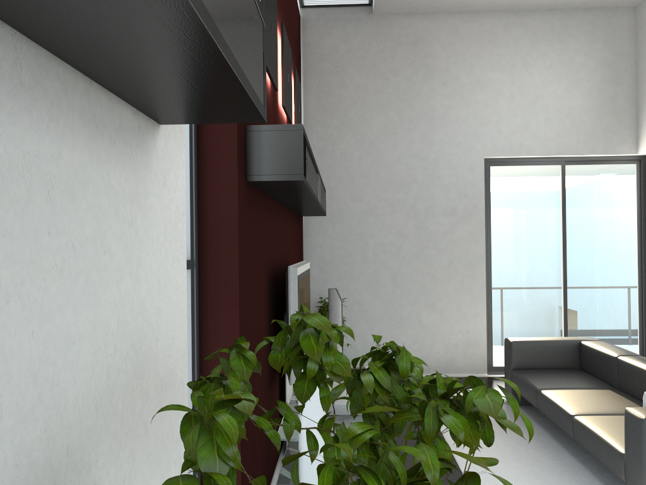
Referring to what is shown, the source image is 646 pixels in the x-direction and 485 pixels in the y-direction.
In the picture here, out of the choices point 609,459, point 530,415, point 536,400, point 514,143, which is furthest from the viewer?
point 514,143

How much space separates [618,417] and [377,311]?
3323 millimetres

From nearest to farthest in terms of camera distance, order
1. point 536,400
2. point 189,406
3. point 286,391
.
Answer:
1. point 189,406
2. point 286,391
3. point 536,400

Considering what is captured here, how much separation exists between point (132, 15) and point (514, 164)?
673cm

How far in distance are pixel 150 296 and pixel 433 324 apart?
19.0 ft

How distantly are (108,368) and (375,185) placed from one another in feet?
19.4

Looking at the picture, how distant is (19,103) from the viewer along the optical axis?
35.5 inches

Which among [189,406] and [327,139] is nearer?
[189,406]

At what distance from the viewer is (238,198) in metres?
2.75

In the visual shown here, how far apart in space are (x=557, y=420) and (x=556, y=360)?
4.39ft

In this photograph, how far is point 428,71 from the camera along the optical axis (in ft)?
22.8

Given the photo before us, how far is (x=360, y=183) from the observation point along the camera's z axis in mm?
6958

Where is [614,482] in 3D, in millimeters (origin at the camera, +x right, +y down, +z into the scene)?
(1971, 1620, 3787)

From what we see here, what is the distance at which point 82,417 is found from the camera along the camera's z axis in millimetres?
1102

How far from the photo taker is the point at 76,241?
1.09 meters

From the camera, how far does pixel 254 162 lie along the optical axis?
2989 millimetres

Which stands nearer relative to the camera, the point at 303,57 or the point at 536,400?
the point at 536,400

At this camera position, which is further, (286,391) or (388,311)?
(388,311)

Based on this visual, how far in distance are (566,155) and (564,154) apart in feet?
0.09

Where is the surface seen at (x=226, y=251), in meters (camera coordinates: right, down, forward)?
(-0.47, 0.04, 2.74)

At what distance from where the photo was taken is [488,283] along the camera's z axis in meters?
6.99

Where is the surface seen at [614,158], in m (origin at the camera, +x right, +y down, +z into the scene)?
(3.61, -1.04, 6.94)

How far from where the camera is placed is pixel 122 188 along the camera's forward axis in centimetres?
132
